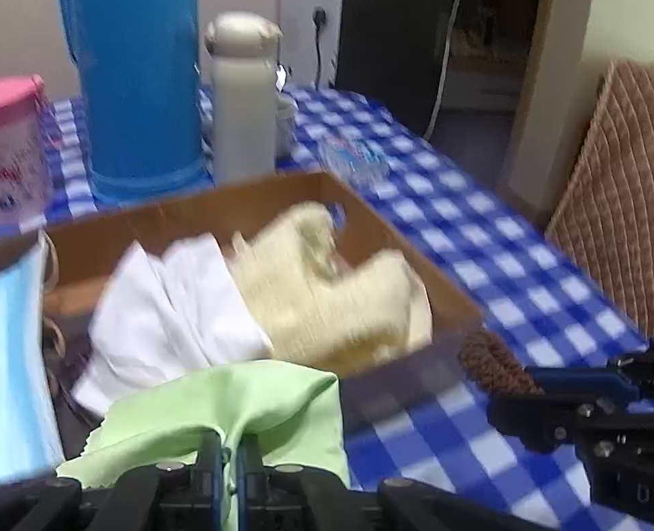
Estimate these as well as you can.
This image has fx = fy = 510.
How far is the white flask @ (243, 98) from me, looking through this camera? Around 47.1 centimetres
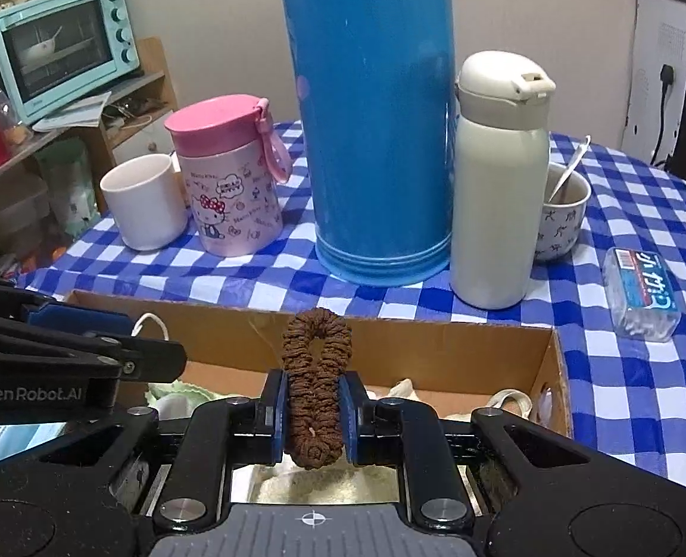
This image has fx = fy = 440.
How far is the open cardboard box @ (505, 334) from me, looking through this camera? Around 23.7 centimetres
